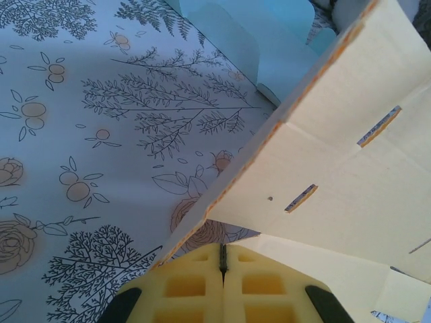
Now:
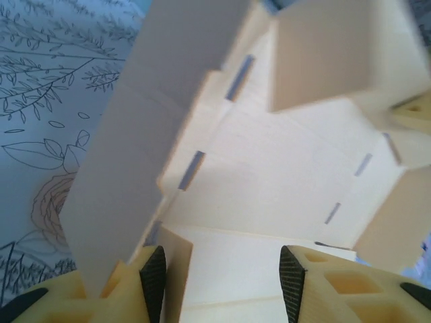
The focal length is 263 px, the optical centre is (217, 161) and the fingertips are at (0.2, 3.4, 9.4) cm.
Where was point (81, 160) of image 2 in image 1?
[199, 188]
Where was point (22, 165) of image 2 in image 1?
[163, 191]
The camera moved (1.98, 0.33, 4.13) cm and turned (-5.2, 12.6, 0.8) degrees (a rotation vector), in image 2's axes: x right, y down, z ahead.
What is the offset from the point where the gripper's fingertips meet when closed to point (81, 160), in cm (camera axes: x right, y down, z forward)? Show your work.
Same point in image 1: (199, 188)
Lens distortion: small
Without the rotation = (199, 188) rotated by (5.2, -12.6, -0.8) degrees = (139, 165)
Disparity in x = 139 − 81 = 58 px
Pixels from centre = 139 − 217 = -78 px
Depth = (focal length × move right − pixels from centre × move ahead) / disparity = (263 × 1.98 − (-78) × 4.13) / 58 = (520.74 − (-322.14)) / 58 = 842.88 / 58 = 14.5 cm
Right of the camera = (x − centre x) × depth / focal length = (81 − 217) × 14.5 / 263 = -7.5 cm
Down from the camera = (y − centre y) × depth / focal length = (160 − 161) × 14.5 / 263 = -0.1 cm
Offset = (right, down, depth) − fingertips = (-7.5, -0.1, 14.5) − (0.2, 3.4, 9.4) = (-7.7, -3.5, 5.1) cm
Between the fingers? no
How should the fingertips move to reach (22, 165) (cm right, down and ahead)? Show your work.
Same point in image 1: (163, 191)
Lens distortion: small
Without the rotation = (163, 191) rotated by (5.2, -12.6, -0.8) degrees = (100, 169)
Disparity in x = 100 − 22 = 78 px
Pixels from centre = 100 − 217 = -117 px
Depth = (focal length × move right − pixels from centre × move ahead) / disparity = (263 × 1.98 − (-117) × 4.13) / 78 = (520.74 − (-483.21)) / 78 = 1003.95 / 78 = 12.9 cm
Right of the camera = (x − centre x) × depth / focal length = (22 − 217) × 12.9 / 263 = -9.6 cm
Down from the camera = (y − centre y) × depth / focal length = (165 − 161) × 12.9 / 263 = 0.2 cm
Offset = (right, down, depth) − fingertips = (-9.6, 0.2, 12.9) − (0.2, 3.4, 9.4) = (-9.8, -3.2, 3.5) cm
Between the fingers? no
